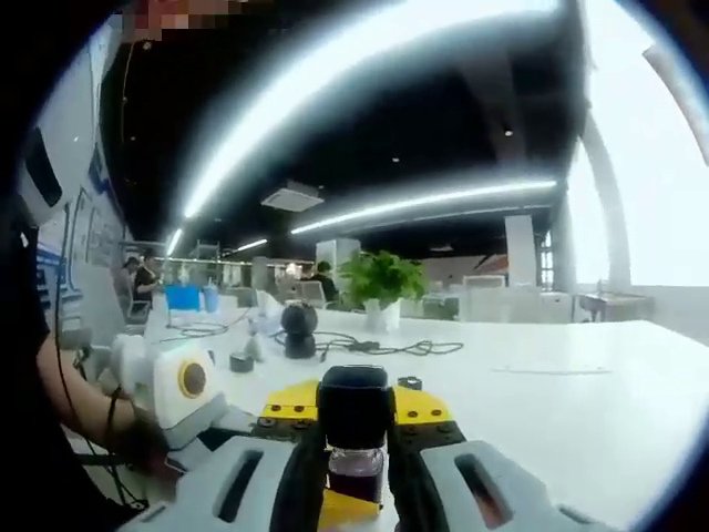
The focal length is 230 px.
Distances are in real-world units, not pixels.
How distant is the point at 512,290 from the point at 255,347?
1.373m

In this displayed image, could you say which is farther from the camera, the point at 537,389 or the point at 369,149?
the point at 369,149

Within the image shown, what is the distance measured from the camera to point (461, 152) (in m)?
2.573

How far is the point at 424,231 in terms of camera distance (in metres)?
4.958

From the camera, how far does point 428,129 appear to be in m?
2.217

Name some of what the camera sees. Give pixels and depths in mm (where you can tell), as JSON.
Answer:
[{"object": "table", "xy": [576, 388]}, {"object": "cap", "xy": [355, 405], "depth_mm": 87}, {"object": "potted plant", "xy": [382, 277], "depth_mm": 849}, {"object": "bottle", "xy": [355, 471], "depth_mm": 88}, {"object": "cable", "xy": [377, 347]}]

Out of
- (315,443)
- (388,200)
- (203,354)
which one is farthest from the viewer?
(388,200)

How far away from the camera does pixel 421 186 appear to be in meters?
3.565

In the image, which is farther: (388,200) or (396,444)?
(388,200)

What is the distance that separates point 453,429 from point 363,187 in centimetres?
388.0

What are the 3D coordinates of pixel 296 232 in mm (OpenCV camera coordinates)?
(-1581, -936, 5120)

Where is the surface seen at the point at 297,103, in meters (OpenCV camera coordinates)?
(-0.673, -1.669, 1.789)

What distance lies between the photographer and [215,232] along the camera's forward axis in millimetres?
4595

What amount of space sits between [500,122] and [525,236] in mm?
2890

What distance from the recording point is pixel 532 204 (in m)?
3.631

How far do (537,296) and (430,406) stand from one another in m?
1.432

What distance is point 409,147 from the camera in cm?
260.6

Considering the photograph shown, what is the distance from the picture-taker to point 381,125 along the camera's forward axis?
2.214m
